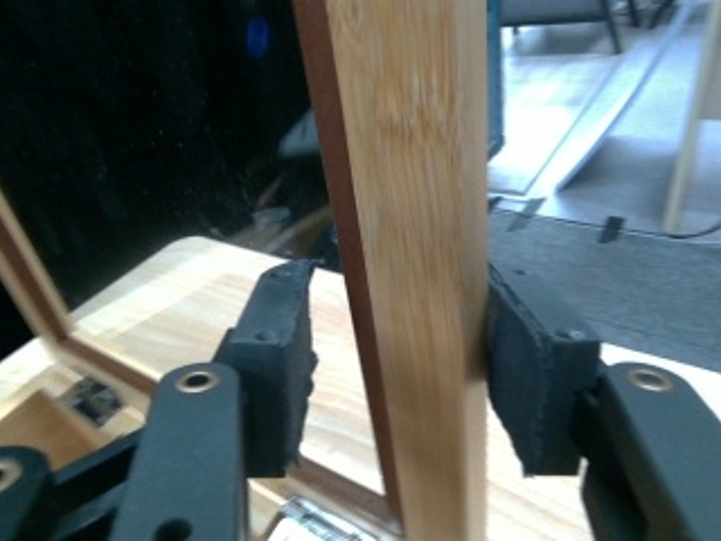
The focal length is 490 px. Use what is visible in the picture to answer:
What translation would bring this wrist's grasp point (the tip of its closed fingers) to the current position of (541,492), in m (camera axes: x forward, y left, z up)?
(0.113, -0.076, -0.096)

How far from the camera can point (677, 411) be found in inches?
2.51

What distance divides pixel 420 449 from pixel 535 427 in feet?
0.093

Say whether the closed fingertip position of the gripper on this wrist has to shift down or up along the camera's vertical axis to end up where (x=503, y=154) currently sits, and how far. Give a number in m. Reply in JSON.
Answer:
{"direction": "up", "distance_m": 0.474}

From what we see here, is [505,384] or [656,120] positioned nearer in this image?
[505,384]

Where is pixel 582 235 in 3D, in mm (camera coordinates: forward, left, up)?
(1468, -663, 105)

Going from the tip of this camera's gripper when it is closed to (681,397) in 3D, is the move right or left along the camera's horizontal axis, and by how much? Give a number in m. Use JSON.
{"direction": "right", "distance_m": 0.036}

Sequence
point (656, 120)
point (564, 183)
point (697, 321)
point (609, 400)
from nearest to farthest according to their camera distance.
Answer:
point (609, 400)
point (697, 321)
point (564, 183)
point (656, 120)

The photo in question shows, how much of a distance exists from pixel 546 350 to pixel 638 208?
5.526 ft

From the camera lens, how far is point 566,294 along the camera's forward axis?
1.280 meters

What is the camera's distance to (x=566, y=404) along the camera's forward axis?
7.4cm

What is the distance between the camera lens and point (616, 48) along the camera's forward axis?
8.779ft

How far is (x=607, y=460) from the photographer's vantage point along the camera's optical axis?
0.068 meters

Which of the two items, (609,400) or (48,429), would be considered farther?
(48,429)

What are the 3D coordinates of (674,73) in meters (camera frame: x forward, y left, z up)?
(2.270, -1.458, 0.916)

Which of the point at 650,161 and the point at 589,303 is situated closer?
the point at 589,303

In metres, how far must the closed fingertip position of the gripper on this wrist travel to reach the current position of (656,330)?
1.231

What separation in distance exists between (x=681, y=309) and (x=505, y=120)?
1.323 meters

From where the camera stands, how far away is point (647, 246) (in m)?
1.368

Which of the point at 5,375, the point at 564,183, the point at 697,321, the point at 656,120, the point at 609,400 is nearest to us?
the point at 609,400

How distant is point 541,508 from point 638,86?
63.03 inches

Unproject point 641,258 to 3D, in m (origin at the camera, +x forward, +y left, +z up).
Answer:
(1.335, -0.763, 0.034)

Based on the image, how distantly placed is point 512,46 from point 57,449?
3.456 m

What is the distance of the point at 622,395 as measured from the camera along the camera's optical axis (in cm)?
6.7

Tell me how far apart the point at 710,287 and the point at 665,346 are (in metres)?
0.246

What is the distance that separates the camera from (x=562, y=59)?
9.014 feet

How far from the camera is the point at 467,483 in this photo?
0.098 metres
